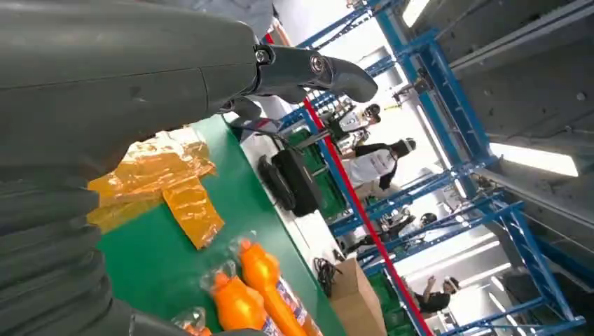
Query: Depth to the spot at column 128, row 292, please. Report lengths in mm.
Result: 355 mm
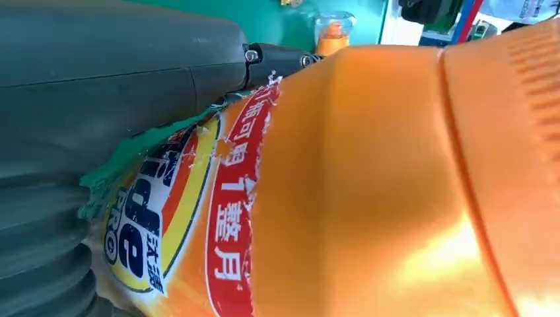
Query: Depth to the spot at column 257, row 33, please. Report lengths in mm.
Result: 322 mm
